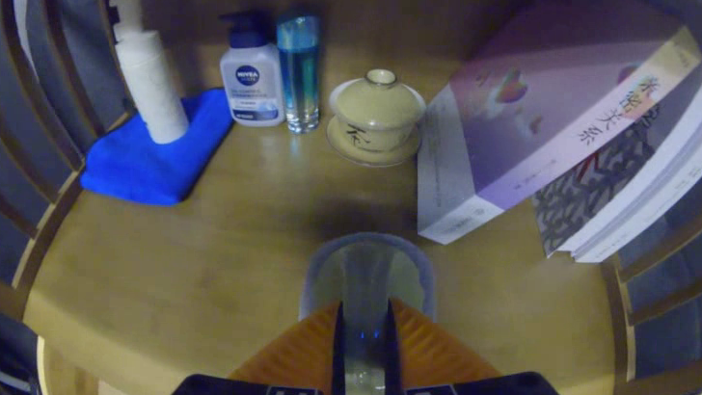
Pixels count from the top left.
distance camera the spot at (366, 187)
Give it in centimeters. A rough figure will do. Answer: 27
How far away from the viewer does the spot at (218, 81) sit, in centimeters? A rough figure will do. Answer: 30
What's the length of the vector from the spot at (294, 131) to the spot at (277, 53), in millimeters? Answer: 93
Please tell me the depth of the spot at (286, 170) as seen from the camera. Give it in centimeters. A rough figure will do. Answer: 28
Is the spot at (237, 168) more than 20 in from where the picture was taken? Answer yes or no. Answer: no
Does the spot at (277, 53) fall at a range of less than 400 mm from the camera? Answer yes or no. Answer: yes
